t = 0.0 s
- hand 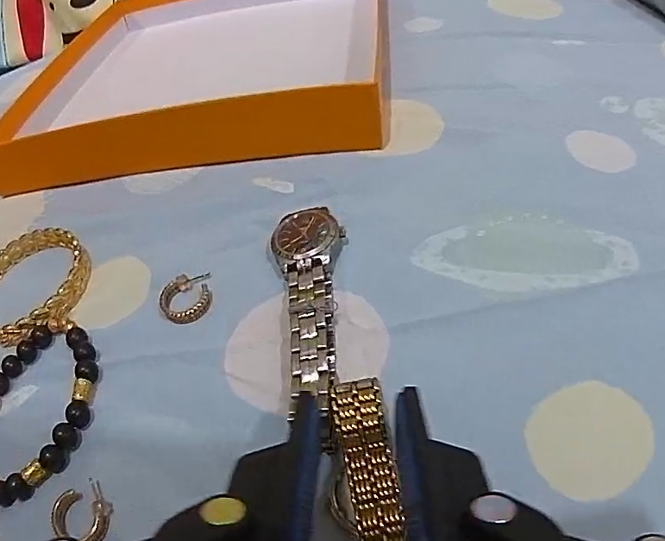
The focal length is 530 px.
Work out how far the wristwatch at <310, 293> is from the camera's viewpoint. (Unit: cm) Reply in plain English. The distance from the camera to the wristwatch at <310, 293> is 16.4 cm.
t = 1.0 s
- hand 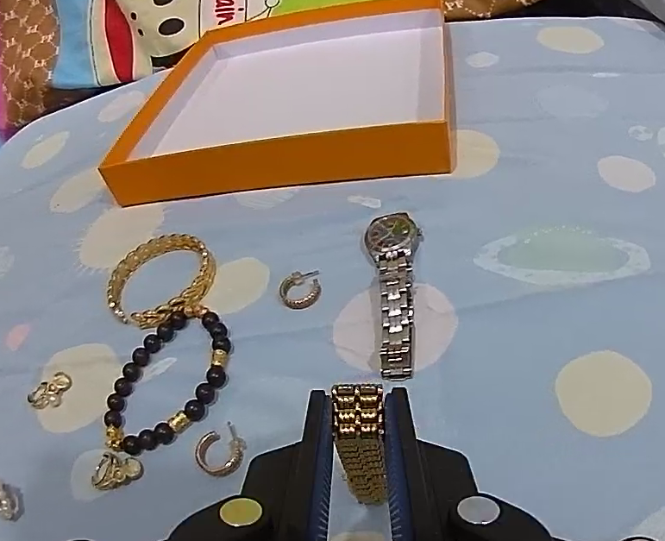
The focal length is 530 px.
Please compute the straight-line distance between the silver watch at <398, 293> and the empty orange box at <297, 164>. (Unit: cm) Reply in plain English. The distance separating the silver watch at <398, 293> and the empty orange box at <297, 164> is roughly 10.1 cm.
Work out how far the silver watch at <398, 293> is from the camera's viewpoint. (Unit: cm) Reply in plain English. Along the camera's viewing axis, the silver watch at <398, 293> is 21.6 cm out.
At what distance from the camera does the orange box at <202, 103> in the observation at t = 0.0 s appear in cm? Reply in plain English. The estimated depth of the orange box at <202, 103> in the observation at t = 0.0 s from the camera is 20.7 cm.
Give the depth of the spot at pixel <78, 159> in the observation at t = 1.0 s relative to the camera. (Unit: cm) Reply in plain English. From where the picture was taken, the spot at pixel <78, 159> in the observation at t = 1.0 s is about 39.2 cm away.
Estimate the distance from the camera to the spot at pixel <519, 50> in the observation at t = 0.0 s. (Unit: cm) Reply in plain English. The distance from the camera to the spot at pixel <519, 50> in the observation at t = 0.0 s is 26.3 cm.
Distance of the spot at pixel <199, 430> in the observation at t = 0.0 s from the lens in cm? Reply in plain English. The depth of the spot at pixel <199, 430> in the observation at t = 0.0 s is 14.3 cm.
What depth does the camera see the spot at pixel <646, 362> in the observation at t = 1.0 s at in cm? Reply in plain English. The camera sees the spot at pixel <646, 362> in the observation at t = 1.0 s at a depth of 16.8 cm.
